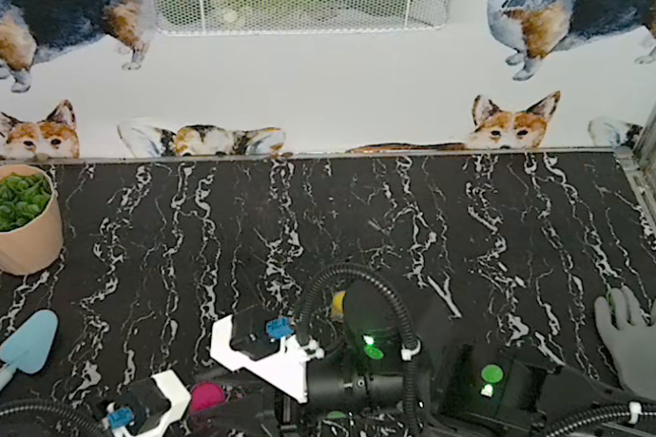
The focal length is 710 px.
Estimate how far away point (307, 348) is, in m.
0.548
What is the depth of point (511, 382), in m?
0.528
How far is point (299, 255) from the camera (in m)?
1.114
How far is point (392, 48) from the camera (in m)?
1.127
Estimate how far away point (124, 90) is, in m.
1.167
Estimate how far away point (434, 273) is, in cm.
108.5
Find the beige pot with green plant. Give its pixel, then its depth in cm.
(9, 215), 101.2 cm
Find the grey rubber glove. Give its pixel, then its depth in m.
(643, 353), 0.979 m
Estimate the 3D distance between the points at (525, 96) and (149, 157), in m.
0.658
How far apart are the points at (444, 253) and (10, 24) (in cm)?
75.2
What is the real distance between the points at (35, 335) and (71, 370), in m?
0.078
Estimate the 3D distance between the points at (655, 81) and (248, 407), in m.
0.957
